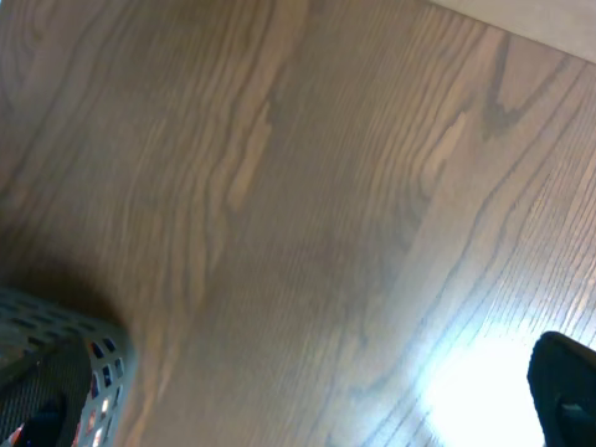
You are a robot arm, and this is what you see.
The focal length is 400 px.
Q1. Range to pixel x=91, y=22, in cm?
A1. 45.2cm

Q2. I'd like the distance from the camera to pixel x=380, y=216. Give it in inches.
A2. 16.2in

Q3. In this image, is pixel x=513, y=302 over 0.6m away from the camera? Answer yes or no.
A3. No

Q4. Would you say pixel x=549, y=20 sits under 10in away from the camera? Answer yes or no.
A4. No

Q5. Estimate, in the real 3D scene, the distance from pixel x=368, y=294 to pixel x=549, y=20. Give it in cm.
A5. 32.7cm

